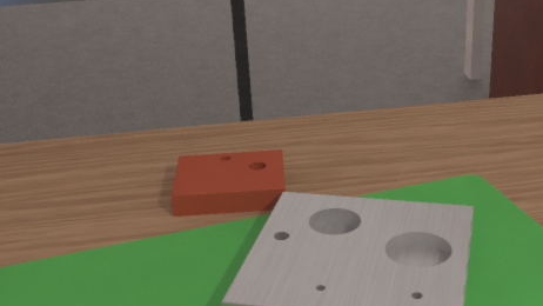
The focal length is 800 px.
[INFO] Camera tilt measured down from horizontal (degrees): 25
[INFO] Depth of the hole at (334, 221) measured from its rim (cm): 1.2
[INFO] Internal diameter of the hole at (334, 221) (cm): 3.2
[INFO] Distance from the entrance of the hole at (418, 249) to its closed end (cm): 0.8
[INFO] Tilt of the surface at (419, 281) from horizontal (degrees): 0
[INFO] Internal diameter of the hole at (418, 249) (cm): 3.7
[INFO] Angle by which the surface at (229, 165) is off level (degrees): 4
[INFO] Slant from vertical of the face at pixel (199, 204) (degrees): 0
